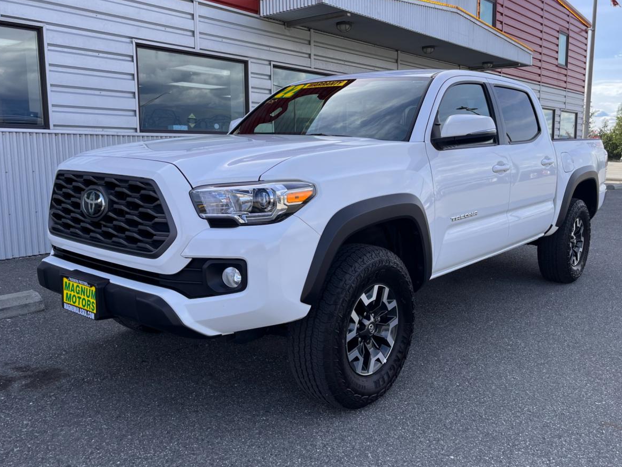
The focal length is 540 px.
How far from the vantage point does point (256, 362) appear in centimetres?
346

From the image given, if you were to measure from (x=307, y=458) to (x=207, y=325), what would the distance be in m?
0.75

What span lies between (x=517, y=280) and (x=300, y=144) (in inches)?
136

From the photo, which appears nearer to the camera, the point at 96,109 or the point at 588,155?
the point at 588,155

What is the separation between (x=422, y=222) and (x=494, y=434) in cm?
115

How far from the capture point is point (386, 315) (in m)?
2.99

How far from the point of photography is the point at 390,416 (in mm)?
2826

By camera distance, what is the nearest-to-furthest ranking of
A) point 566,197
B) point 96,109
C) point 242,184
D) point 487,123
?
point 242,184
point 487,123
point 566,197
point 96,109

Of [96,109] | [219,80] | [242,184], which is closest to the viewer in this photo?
[242,184]

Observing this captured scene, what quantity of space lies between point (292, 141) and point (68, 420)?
1872 millimetres

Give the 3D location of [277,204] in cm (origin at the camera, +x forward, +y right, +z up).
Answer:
(238, -15, 13)

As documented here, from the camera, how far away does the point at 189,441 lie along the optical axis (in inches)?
103

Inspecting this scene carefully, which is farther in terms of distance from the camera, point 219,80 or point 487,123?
point 219,80

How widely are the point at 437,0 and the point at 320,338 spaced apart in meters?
11.0

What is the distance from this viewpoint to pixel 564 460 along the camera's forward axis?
2.41 m

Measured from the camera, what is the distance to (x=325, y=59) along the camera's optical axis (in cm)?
956

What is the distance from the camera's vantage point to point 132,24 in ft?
22.8

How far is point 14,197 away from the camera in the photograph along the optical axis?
618 centimetres

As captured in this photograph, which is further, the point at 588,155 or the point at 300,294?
the point at 588,155

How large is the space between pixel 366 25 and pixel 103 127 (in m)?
4.61

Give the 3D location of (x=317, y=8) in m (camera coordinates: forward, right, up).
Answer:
(7.77, 0.09, 3.27)

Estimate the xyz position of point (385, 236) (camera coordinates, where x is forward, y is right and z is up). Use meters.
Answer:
(3.25, 0.45, -0.02)

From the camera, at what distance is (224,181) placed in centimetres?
239
